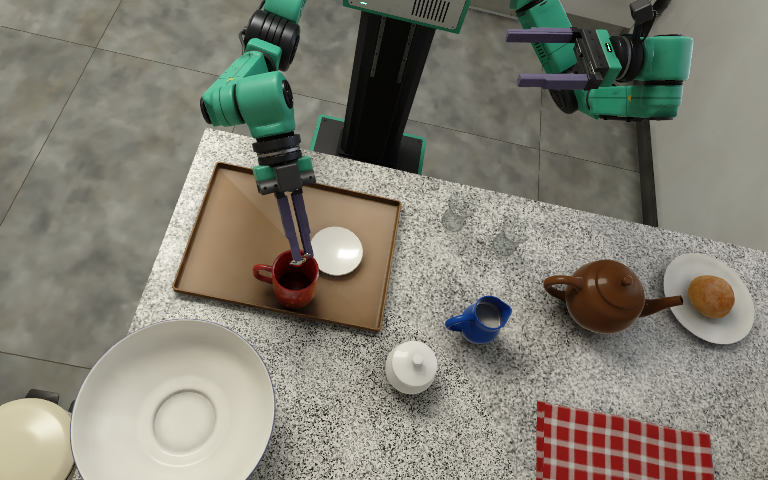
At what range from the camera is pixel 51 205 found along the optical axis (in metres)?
1.949

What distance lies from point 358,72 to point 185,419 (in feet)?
3.400

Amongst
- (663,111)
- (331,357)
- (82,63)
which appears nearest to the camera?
(663,111)

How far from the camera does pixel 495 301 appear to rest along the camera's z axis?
1.004 m

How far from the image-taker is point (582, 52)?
0.845m

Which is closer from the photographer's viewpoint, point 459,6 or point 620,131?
point 459,6

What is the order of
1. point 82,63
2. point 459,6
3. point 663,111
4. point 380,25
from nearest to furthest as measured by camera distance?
point 663,111, point 459,6, point 380,25, point 82,63

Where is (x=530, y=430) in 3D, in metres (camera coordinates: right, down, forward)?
(0.261, 0.339, 1.004)

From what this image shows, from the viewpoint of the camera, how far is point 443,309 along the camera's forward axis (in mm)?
1080

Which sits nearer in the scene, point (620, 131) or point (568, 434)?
point (568, 434)

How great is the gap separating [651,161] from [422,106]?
38.88 inches

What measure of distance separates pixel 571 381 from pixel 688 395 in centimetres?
23.7

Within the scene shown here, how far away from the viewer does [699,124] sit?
2.092 m

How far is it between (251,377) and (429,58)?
6.466ft

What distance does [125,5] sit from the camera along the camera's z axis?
2391 millimetres

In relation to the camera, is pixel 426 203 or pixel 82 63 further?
pixel 82 63

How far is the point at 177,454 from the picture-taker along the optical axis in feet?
2.895

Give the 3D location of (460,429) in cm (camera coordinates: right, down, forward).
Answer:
(13.4, 33.1, 98.5)

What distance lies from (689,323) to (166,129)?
1.865 meters

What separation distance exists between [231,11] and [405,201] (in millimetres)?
1744

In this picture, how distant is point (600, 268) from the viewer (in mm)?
1044

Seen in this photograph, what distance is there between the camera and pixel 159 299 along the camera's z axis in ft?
3.285

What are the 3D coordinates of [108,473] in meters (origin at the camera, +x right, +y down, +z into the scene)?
(-0.402, 0.340, 0.822)
